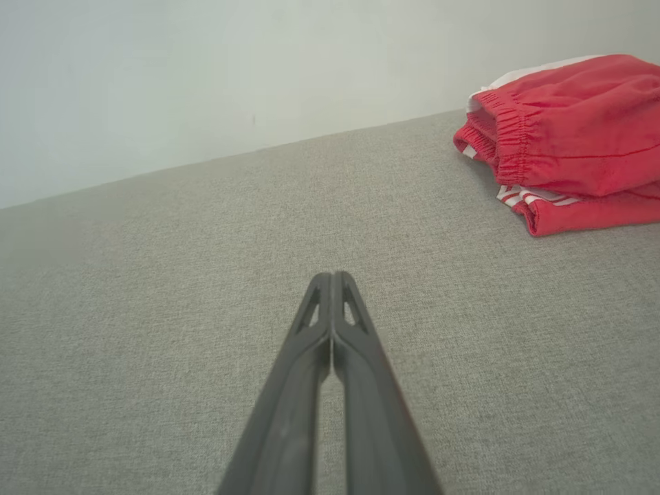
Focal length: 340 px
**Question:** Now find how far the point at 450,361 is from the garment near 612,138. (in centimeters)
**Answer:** 17

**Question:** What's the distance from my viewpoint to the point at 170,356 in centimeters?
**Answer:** 20

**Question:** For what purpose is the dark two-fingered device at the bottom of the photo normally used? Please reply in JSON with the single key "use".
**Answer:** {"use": "gripping and picking up objects"}

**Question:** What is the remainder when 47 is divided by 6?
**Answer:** The remainder is 5.

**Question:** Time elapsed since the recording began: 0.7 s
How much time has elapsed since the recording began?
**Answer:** 0.7 seconds

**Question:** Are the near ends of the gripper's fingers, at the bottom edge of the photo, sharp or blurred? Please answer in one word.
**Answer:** Blurred

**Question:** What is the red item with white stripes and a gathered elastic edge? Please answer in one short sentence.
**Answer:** It is a folded garment.

